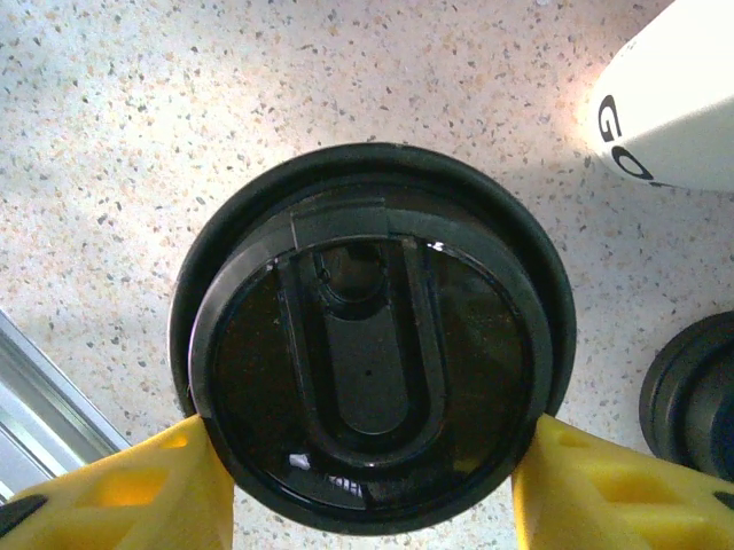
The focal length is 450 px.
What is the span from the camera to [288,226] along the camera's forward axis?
0.08 metres

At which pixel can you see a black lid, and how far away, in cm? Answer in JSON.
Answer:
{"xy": [367, 344], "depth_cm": 8.2}

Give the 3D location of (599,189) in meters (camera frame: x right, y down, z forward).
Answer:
(0.104, -0.041, 0.201)

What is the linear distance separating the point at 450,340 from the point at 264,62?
166 millimetres

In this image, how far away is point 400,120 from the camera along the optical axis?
198 millimetres

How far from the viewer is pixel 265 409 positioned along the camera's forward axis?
0.09 m

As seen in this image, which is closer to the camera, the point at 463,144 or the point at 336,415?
the point at 336,415

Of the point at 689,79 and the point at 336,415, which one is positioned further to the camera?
the point at 689,79

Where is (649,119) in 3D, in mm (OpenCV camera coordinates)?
(91, -52, 144)

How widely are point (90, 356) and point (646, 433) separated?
0.889 feet

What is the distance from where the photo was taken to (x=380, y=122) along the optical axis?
0.20 m

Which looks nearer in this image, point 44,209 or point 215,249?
point 215,249

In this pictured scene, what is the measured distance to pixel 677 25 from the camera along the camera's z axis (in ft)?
0.42

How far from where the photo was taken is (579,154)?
0.20 meters

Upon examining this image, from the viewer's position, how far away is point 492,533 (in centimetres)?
22.6

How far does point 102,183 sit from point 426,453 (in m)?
0.19

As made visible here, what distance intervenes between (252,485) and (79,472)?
0.102 feet

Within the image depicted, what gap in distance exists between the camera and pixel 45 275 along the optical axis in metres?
0.21
